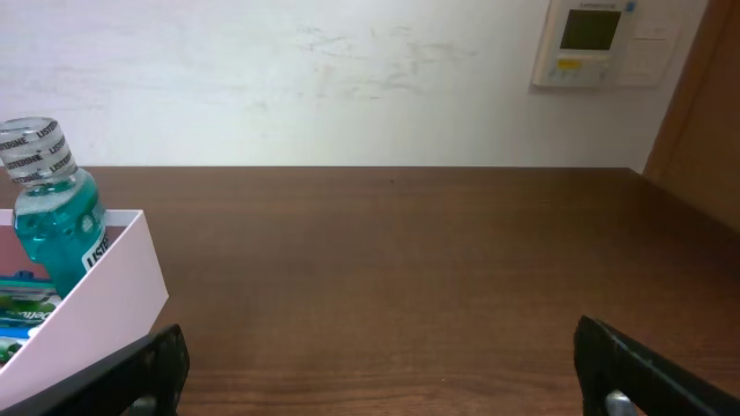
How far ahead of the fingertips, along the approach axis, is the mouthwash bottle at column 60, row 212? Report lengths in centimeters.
13.0 cm
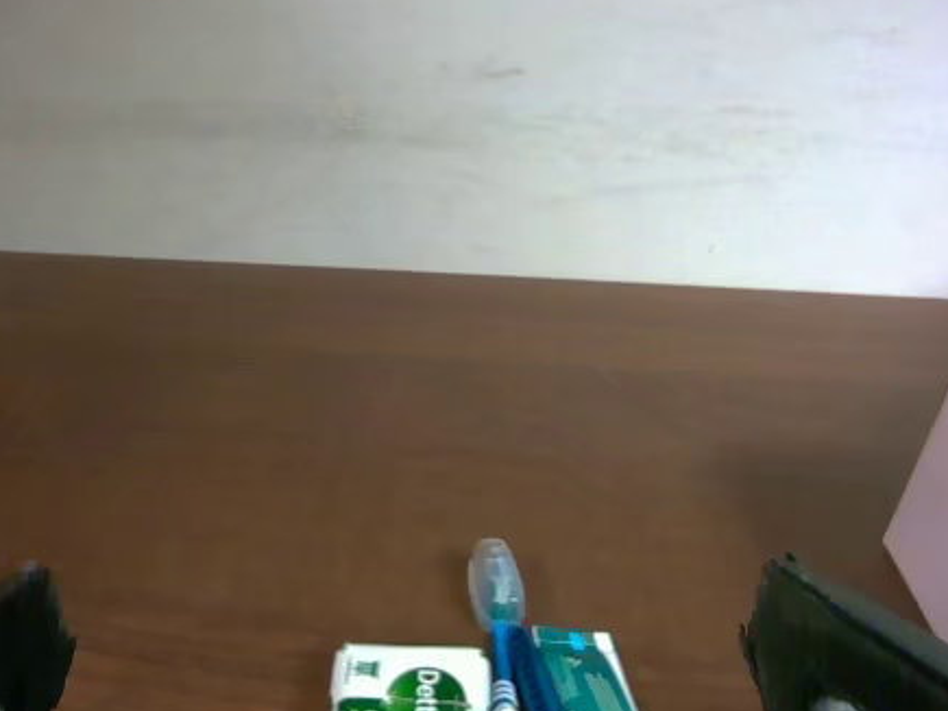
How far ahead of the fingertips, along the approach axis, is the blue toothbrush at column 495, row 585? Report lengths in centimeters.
14.9 cm
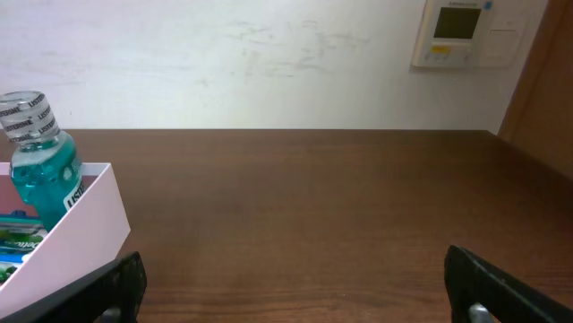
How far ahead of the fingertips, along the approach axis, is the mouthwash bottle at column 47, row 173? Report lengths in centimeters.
12.8 cm
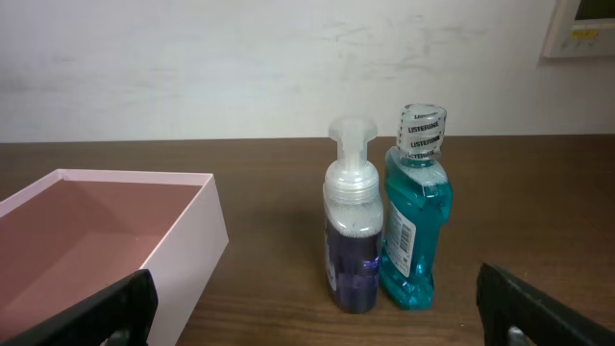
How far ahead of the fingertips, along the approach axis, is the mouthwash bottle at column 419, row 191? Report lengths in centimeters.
12.0 cm
